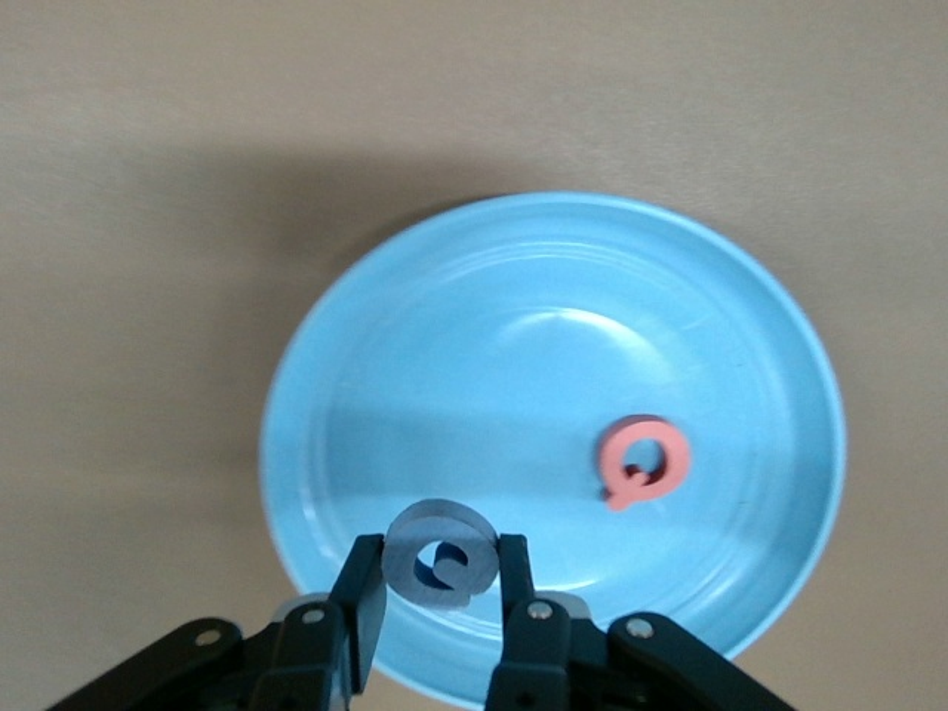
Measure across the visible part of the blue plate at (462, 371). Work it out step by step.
Actual span ~ 18.6 cm
Opposite edges: (280, 366), (844, 452)
Span in the image = sqrt((844 - 280)**2 + (452 - 366)**2) = 571 px
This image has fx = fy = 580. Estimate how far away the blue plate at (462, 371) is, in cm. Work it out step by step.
Depth = focal length * actual span / span in the image = 580 * 18.6 / 571 = 18.9 cm
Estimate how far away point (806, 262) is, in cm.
19.6
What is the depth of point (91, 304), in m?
0.21
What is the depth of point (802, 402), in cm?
18.9
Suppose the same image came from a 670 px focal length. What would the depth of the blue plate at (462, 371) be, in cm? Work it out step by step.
Depth = focal length * actual span / span in the image = 670 * 18.6 / 571 = 21.8 cm
